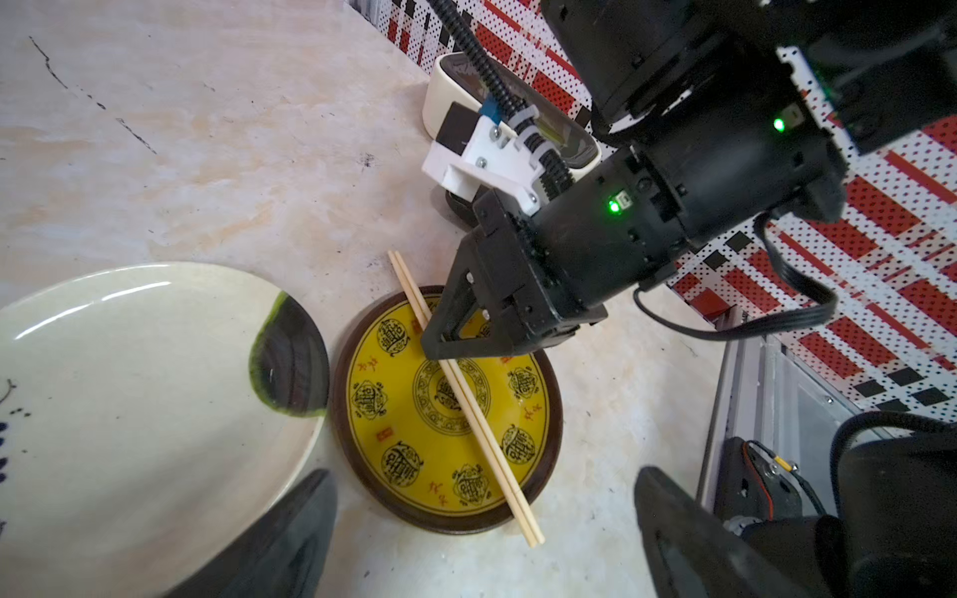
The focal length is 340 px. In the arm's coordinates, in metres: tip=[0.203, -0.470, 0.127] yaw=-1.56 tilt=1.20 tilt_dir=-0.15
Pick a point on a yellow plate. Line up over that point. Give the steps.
Yellow plate: at (446, 521)
Going straight down, the gripper lands at: (404, 539)
Offset right in the image ≈ 0.020 m
Offset up in the image ≈ 0.007 m
Image right, in the arm's axes = (cos(yaw), sin(yaw)) = (cos(-1.56), sin(-1.56)) = (0.011, -1.000)
Image up, in the arm's axes = (-sin(yaw), cos(yaw)) = (1.000, 0.011)
Move = offset right × image right + offset up × image up = 0.020 × (0.011, -1.000) + 0.007 × (1.000, 0.011) = (0.007, -0.020) m
Goal = tip + move = (0.203, -0.470) + (0.007, -0.020) = (0.210, -0.490) m
Length of the move = √(0.007² + (-0.020)²) = 0.021 m
Lined up to begin with (within 0.02 m)? 0.021 ≥ 0.02, so no
